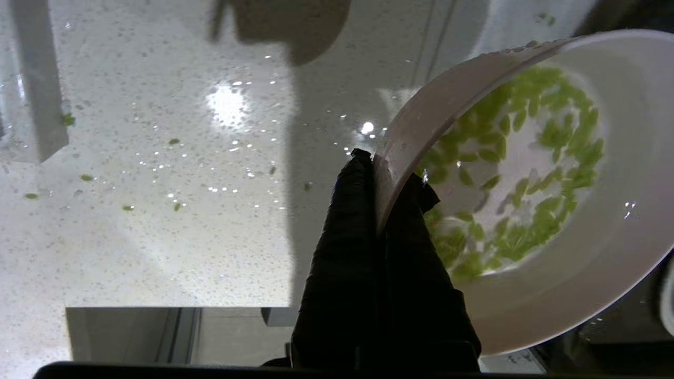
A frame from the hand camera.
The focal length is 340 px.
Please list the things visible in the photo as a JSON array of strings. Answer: ["pale pink bowl", "small green seed-like pieces", "black gripper fingers", "speckled light countertop"]
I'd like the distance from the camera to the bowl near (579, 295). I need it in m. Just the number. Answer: 0.160
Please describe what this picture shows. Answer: A black gripper holds the rim of a pale bowl containing small green pieces, beside a light speckled countertop scattered with a few more of them.
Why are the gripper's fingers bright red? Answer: They are black, not red.
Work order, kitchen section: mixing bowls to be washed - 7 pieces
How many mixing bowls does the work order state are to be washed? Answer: 7 pieces
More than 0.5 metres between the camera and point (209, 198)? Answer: No
